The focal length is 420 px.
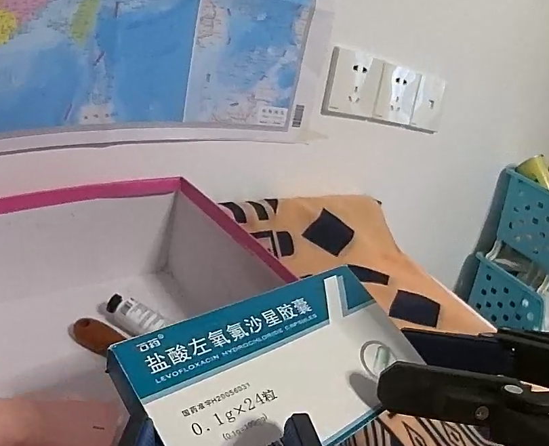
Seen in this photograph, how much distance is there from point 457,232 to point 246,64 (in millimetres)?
619

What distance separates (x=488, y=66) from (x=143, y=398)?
77.4 centimetres

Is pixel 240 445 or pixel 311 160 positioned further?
pixel 311 160

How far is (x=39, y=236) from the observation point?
1.018 feet

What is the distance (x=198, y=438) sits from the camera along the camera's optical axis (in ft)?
0.358

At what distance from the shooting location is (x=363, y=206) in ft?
1.895

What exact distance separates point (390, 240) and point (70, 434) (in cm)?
48.8

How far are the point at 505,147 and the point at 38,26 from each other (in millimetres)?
863

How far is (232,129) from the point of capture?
443mm

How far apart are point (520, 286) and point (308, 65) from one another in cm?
69.4

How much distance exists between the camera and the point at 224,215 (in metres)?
0.327

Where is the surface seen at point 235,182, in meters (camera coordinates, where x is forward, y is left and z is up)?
(0.475, 0.043, 0.046)

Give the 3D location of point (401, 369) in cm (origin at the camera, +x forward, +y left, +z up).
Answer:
(13.5, -4.6, -4.9)

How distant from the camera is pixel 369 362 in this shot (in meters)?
0.155

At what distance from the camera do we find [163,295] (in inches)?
15.00

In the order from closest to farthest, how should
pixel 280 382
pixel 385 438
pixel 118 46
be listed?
pixel 280 382, pixel 385 438, pixel 118 46

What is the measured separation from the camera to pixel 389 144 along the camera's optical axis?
59.3 centimetres

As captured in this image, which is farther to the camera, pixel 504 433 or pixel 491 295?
pixel 491 295

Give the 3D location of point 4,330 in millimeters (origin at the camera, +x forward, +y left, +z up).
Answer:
(285, 223, -80)

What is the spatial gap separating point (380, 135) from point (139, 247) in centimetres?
36.9

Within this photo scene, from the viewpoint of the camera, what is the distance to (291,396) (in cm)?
13.2

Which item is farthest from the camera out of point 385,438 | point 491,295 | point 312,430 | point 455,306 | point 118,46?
point 491,295

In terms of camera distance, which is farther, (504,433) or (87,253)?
(87,253)
